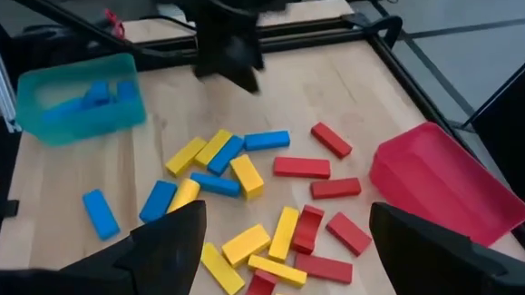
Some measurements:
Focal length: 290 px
If the gripper pushed the on-edge blue block at [231, 149] sideways away from itself, which way would the on-edge blue block at [231, 149] slide, left or right, from the camera's view?
Left.
Gripper shoves the on-edge blue block at [231, 149] sideways, camera view: which way does it go, left or right?
Left.
